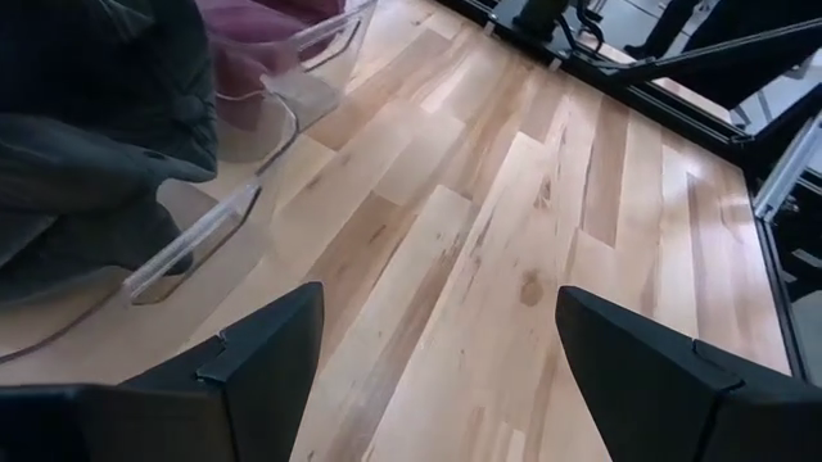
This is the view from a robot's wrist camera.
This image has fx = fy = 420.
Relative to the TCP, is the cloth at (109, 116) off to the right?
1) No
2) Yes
1

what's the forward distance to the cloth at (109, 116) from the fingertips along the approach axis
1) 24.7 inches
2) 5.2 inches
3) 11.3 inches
2

